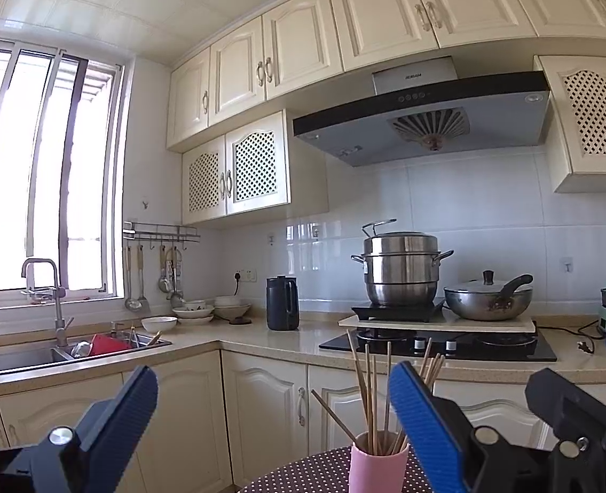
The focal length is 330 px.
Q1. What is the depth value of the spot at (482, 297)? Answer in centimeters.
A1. 86.8

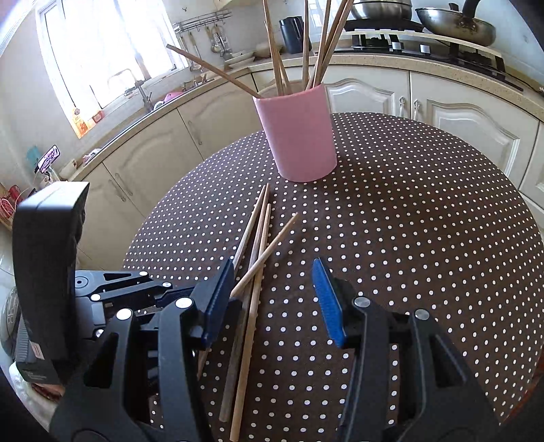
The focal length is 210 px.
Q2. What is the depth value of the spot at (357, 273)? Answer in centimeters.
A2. 16.0

